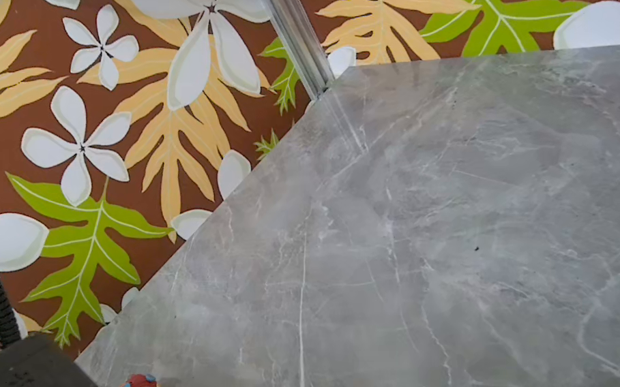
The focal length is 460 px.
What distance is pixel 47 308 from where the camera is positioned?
58.7cm

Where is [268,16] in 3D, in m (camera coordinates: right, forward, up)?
(-0.074, 0.764, 0.258)

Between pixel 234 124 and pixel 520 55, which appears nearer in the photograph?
pixel 520 55

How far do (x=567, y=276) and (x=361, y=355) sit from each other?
151 millimetres

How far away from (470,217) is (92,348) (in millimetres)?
482

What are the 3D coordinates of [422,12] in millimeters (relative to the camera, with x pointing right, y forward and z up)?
(128, 631, 202)

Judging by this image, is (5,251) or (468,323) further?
(5,251)

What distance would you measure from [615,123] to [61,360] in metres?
0.459

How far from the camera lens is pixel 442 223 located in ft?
1.459

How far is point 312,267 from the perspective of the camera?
0.479 meters

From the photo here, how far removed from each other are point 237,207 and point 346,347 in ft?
1.005

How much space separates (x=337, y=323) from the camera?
411 millimetres

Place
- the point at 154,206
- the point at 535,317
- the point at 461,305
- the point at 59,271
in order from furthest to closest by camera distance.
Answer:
1. the point at 154,206
2. the point at 59,271
3. the point at 461,305
4. the point at 535,317

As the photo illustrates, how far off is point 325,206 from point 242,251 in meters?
0.112

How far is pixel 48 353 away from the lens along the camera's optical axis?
10.9 cm

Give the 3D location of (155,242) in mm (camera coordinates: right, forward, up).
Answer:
(-243, 686, -72)

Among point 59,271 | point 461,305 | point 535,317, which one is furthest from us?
point 59,271

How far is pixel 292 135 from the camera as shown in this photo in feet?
2.342

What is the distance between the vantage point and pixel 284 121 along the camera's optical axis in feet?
2.668

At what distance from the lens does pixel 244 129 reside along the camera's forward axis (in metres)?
0.764

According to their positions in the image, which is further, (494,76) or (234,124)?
(234,124)

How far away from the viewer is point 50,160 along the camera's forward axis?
1.868 ft

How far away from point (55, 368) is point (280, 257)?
412 mm
